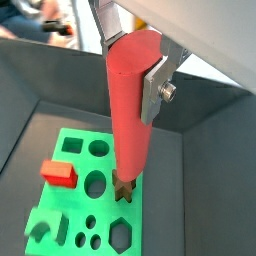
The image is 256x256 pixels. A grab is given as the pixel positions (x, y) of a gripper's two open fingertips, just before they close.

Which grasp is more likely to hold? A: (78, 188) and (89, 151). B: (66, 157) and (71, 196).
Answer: B

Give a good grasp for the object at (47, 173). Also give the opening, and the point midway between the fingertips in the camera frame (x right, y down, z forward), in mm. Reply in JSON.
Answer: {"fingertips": [[56, 193], [66, 160]], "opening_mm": 61, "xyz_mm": [-143, 82, 353]}

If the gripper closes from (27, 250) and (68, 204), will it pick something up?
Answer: Yes

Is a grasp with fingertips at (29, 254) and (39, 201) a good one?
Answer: Yes

